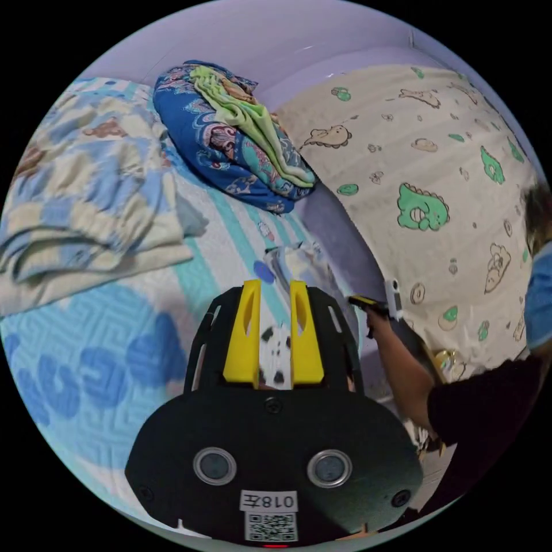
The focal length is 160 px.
Between pixel (x=220, y=176) and pixel (x=346, y=202), which is nearer the lens? Format: JSON
=> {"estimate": "pixel (x=220, y=176)"}
Report the depth value at pixel (x=396, y=244). (in cm) Format: JSON
=> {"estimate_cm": 43.7}
Please report the distance between the lens and pixel (x=157, y=397). (in cm) Format: JSON
=> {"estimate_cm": 8.8}
